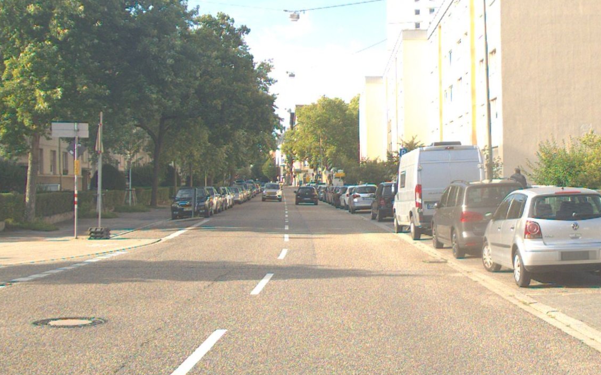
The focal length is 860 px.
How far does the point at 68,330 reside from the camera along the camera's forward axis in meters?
9.16

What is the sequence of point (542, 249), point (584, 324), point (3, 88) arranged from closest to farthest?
point (584, 324), point (542, 249), point (3, 88)

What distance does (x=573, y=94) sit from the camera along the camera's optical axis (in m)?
47.5

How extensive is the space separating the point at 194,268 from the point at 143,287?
2.81 m

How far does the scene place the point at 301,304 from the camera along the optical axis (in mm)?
11116

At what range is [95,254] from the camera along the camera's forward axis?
19.2 m

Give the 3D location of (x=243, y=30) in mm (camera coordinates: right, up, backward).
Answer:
(-3830, 10230, -59276)

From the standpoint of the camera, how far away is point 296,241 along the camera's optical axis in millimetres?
23963

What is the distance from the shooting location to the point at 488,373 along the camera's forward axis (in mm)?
7005

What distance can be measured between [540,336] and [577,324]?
0.92 m

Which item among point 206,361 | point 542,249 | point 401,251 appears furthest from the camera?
point 401,251

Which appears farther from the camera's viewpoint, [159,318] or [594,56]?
[594,56]

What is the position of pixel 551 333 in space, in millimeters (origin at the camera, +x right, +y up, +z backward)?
(2637, -1467, -8806)

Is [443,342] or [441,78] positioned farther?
[441,78]

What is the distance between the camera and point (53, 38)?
2902 cm

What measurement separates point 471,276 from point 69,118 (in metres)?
18.1

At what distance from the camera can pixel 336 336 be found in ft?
28.8

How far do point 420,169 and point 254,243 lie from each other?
4917mm

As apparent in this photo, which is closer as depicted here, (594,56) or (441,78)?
(594,56)

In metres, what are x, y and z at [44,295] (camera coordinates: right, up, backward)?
(-3.46, -1.40, -12.07)

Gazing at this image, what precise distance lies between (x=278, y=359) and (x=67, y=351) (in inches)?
76.2

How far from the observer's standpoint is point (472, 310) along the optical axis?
1065 centimetres

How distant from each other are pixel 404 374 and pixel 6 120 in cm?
2416
